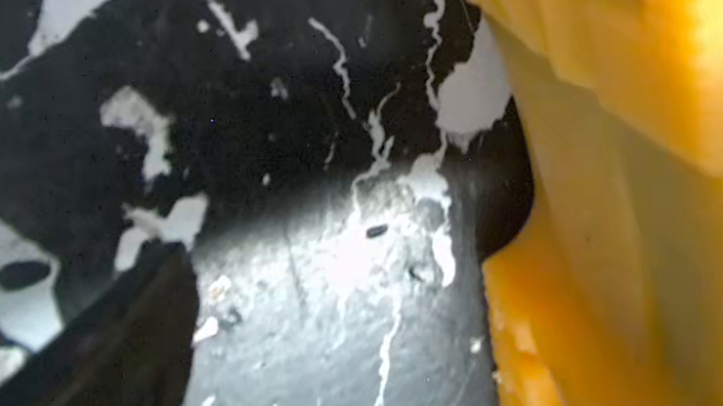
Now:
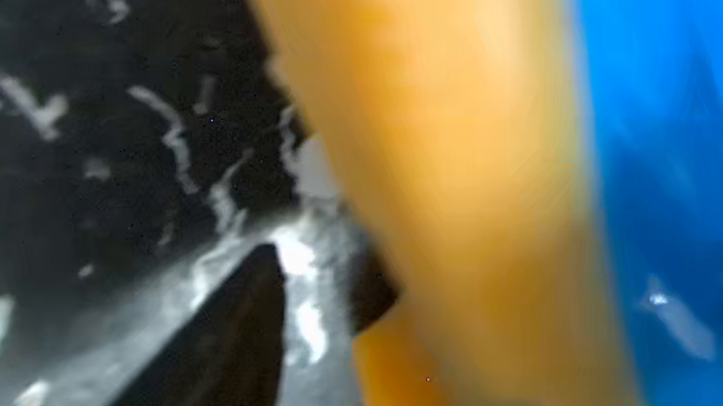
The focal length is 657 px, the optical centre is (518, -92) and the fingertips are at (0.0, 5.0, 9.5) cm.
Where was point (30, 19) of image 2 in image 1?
out of view
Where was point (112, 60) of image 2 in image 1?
out of view
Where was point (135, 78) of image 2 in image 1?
[313, 11]
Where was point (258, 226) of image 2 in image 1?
[403, 154]
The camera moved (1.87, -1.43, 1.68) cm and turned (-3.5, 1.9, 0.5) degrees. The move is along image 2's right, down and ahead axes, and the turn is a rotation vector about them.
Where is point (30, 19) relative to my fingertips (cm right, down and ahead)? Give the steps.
Match in image 1: out of view, so can't triangulate
Depth by eye ≈ 9.6 cm
Right of the camera = (x − centre x) × depth ÷ focal length = (30 − 518) × 9.6 ÷ 657 = -7.1 cm
Down from the camera = (y − centre y) × depth ÷ focal length = (19 − (-92)) × 9.6 ÷ 657 = 1.6 cm
Offset = (right, down, depth) − fingertips = (-7.1, 1.6, 9.6) − (0.0, 5.0, 9.5) = (-7.1, -3.4, 0.1) cm
Is that point where the fingertips would close? no
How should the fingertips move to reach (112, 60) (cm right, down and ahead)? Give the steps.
Match in image 1: out of view, so can't triangulate
Depth by eye ≈ 10.1 cm
Right of the camera = (x − centre x) × depth ÷ focal length = (112 − 518) × 10.1 ÷ 657 = -6.2 cm
Down from the camera = (y − centre y) × depth ÷ focal length = (60 − (-92)) × 10.1 ÷ 657 = 2.3 cm
Offset = (right, down, depth) − fingertips = (-6.2, 2.3, 10.1) − (0.0, 5.0, 9.5) = (-6.2, -2.7, 0.6) cm
Is that point where the fingertips would close? no
